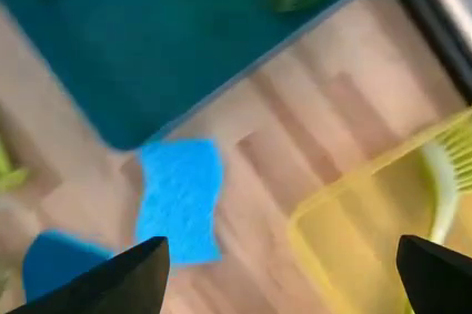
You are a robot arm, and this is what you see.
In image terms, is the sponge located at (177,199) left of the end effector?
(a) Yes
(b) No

(a) Yes

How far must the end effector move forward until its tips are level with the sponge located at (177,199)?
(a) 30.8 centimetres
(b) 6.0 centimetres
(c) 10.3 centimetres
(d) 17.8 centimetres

(d) 17.8 centimetres

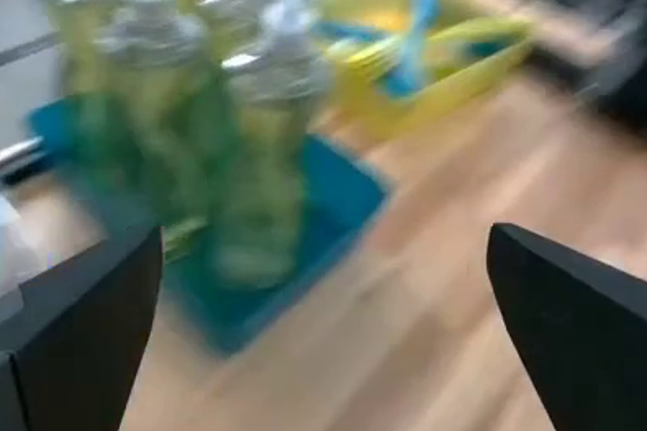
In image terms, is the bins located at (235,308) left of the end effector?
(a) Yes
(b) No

(a) Yes

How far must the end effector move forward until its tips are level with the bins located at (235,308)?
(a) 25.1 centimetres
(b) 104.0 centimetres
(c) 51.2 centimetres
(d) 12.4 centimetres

(a) 25.1 centimetres

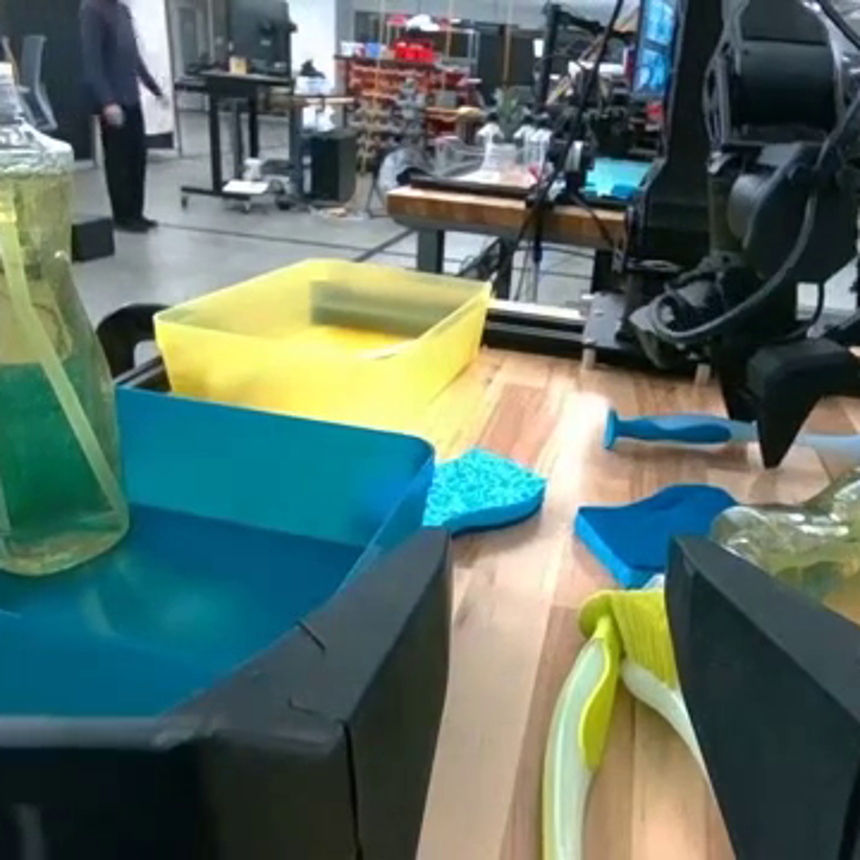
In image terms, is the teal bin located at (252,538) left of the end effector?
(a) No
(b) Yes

(b) Yes

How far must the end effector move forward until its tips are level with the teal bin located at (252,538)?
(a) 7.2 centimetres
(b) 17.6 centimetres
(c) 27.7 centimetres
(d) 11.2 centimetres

(c) 27.7 centimetres

